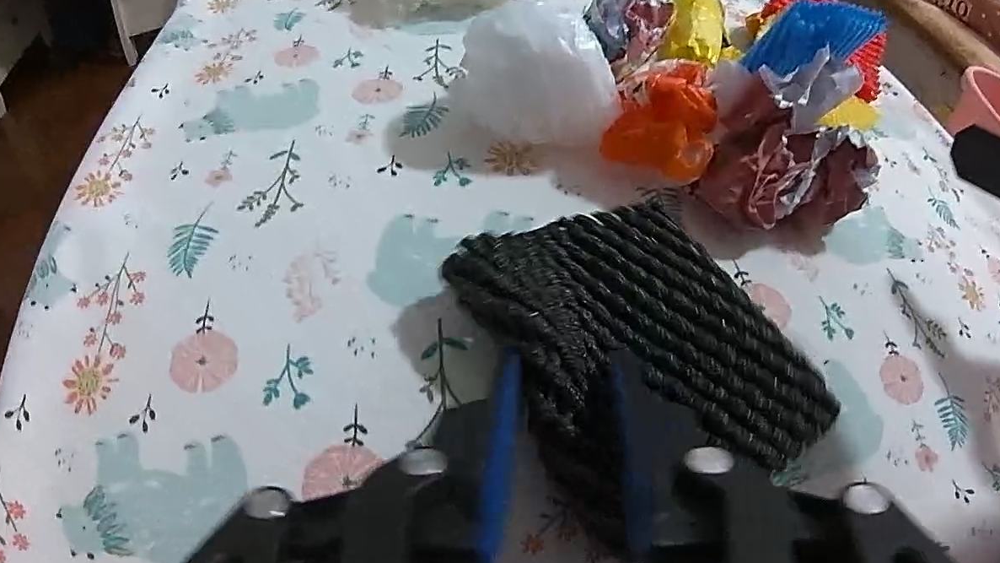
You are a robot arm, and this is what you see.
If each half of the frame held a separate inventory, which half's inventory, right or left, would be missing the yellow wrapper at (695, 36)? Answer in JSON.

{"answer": "left"}

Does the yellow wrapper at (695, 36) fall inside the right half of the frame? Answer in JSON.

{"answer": "yes"}

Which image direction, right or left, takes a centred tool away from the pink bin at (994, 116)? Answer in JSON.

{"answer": "left"}

